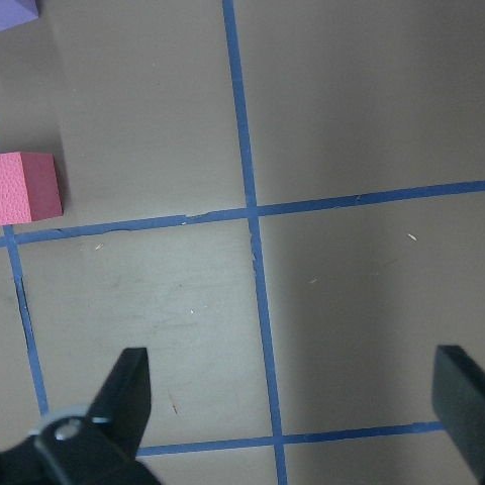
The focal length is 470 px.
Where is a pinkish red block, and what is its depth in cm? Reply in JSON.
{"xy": [4, 189], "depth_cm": 39.2}
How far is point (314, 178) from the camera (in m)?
0.439
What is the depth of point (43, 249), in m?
0.461
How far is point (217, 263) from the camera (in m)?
0.457
